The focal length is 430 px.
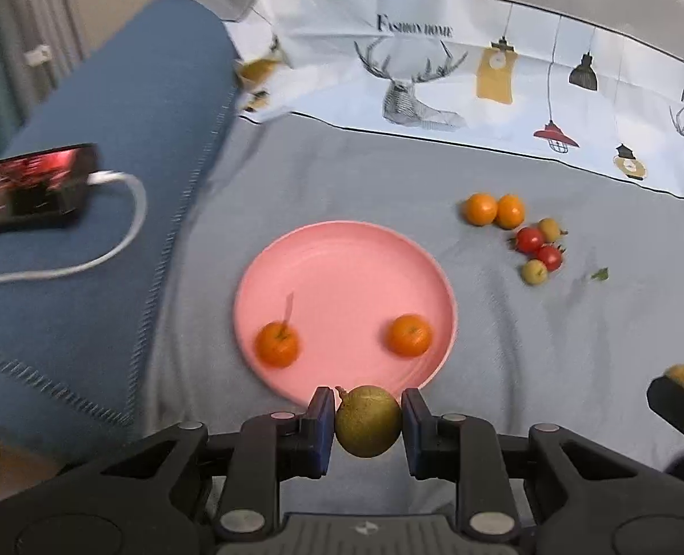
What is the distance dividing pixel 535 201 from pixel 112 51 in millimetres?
567

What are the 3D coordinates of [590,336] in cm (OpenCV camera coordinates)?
(25.9, 6.0, 38.9)

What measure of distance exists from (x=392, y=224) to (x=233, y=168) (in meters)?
0.205

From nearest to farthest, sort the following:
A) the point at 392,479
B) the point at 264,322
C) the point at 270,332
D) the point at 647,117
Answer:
the point at 392,479 → the point at 270,332 → the point at 264,322 → the point at 647,117

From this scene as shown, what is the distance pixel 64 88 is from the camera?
14.06 inches

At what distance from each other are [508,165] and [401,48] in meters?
0.260

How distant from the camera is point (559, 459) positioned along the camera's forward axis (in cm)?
7.5

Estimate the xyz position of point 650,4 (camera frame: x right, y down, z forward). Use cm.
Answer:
(53.2, -49.9, 48.4)

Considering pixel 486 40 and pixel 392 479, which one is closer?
pixel 392 479

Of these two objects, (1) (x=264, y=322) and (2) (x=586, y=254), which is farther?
(2) (x=586, y=254)

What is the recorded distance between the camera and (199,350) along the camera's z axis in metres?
0.356

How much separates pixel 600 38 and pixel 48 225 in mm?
809

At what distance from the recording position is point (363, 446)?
0.124m

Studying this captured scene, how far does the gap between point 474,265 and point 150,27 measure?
0.512 meters

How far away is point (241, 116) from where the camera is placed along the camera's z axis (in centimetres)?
57.0

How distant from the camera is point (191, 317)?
14.51 inches

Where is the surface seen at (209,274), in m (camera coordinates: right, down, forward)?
(-0.128, -0.004, 0.398)

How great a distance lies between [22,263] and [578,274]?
1.762 feet

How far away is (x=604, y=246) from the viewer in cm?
46.4

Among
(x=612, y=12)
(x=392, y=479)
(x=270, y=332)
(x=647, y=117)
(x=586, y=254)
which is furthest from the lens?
(x=647, y=117)

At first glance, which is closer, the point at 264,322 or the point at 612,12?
the point at 264,322

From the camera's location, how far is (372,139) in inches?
21.80

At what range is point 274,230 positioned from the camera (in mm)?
446
